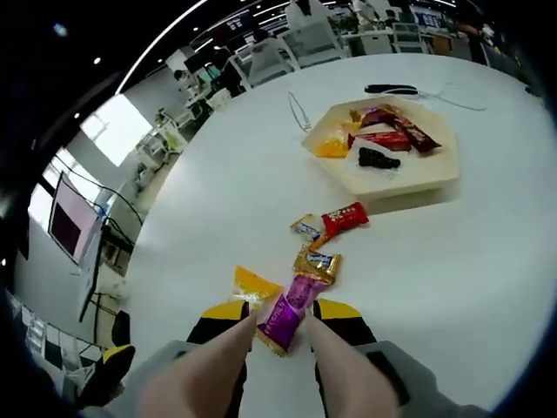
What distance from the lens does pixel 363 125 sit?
0.754 feet

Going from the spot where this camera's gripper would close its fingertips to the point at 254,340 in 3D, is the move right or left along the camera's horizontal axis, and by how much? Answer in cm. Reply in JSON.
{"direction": "left", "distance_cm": 3.8}

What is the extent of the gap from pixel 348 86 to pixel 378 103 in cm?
18.9

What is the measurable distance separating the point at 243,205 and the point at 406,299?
0.763 feet

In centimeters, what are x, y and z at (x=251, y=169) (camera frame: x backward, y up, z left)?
(-30.6, 7.9, 5.1)

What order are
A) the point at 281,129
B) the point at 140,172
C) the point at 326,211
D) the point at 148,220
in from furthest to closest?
the point at 140,172 > the point at 148,220 > the point at 281,129 > the point at 326,211

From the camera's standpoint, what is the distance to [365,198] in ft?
0.543

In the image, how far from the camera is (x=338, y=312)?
0.088 metres

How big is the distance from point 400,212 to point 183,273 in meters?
0.298

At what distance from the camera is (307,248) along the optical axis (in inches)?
6.92

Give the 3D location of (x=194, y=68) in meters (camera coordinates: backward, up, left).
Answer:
(-2.390, 2.835, 1.679)

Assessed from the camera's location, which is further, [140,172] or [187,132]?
[140,172]

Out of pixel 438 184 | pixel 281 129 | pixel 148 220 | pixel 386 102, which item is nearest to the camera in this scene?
pixel 438 184

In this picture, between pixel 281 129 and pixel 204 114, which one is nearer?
pixel 281 129

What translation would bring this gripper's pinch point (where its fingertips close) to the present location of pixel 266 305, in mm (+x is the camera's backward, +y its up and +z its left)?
(-33, -31, 26)

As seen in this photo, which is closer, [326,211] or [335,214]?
[335,214]

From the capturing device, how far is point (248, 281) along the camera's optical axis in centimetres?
17.5

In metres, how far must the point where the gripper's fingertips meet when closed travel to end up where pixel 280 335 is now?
0.049

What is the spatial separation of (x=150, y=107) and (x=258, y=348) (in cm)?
600.8

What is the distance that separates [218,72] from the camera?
261.0 cm

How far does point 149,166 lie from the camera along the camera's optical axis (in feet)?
11.600

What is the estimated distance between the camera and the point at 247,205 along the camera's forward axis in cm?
25.8

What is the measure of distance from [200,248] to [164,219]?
0.189 m

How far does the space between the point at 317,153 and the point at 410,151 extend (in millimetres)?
124

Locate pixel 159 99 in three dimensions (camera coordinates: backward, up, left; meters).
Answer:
(-3.749, 3.438, 3.621)

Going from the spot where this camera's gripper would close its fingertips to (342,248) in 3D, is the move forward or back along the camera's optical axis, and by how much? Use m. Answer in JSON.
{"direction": "forward", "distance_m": 0.039}

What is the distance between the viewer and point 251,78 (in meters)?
1.441
